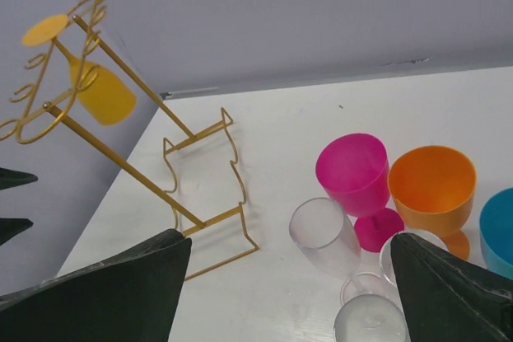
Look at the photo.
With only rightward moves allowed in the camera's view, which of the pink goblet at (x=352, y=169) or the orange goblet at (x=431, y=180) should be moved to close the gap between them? the pink goblet
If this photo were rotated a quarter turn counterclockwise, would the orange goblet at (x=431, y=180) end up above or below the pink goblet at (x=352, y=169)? above
